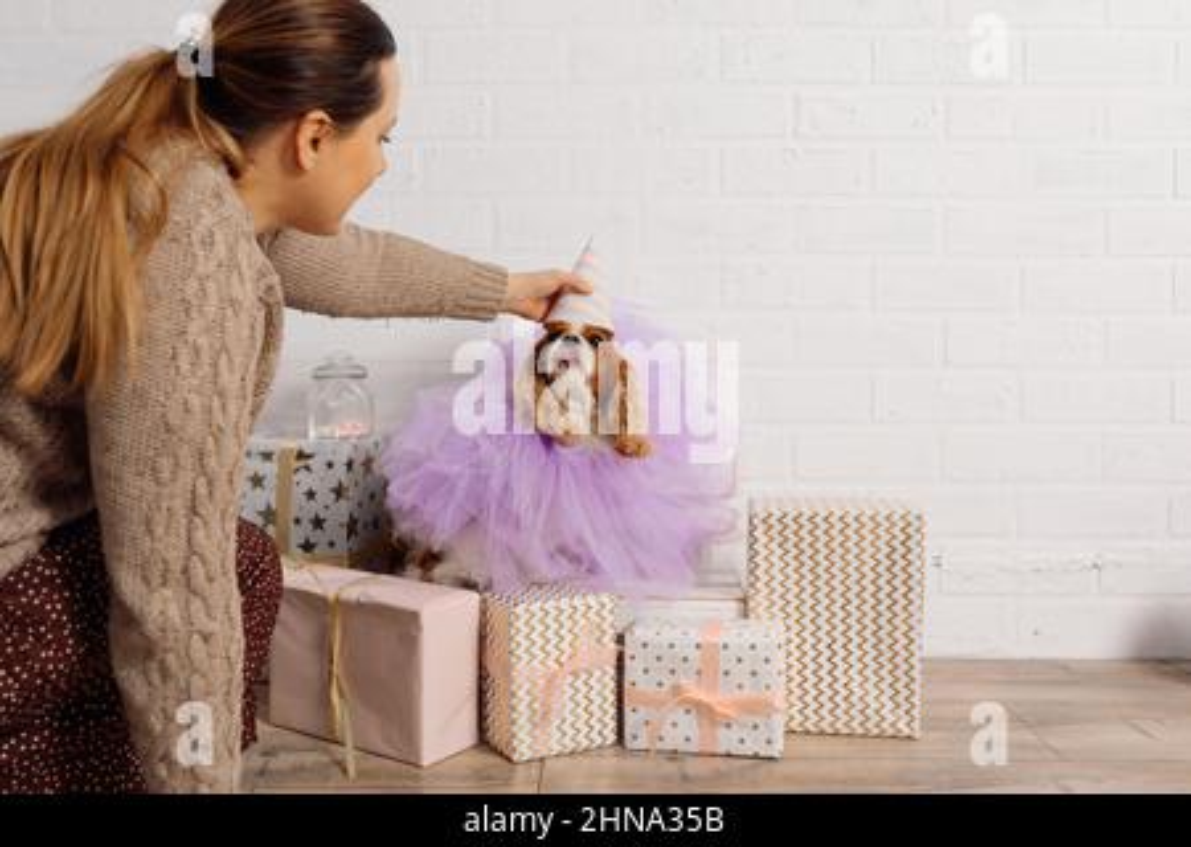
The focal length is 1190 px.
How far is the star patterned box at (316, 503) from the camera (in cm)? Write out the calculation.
Endpoints: (242, 505), (384, 505)
Physical size ≈ 19.3 cm
Size in the image = 384 - 242 = 142 px
Depth = focal length · physical size / size in the image = 1190 · 19.3 / 142 = 161.7 cm
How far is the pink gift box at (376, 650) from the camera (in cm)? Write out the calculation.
Endpoints: (269, 662), (480, 660)
Physical size ≈ 25.2 cm
Size in the image = √((480 - 269)² + (662 - 660)²) = 211 px
Depth = focal length · physical size / size in the image = 1190 · 25.2 / 211 = 142.1 cm
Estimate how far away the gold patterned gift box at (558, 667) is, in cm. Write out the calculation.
Endpoints: (543, 592), (543, 759)
Physical size ≈ 20.1 cm
Size in the image = 759 - 592 = 167 px
Depth = focal length · physical size / size in the image = 1190 · 20.1 / 167 = 143.2 cm
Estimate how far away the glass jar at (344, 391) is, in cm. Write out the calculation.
Endpoints: (340, 352), (340, 439)
Physical size ≈ 13.4 cm
Size in the image = 439 - 352 = 87 px
Depth = focal length · physical size / size in the image = 1190 · 13.4 / 87 = 183.3 cm
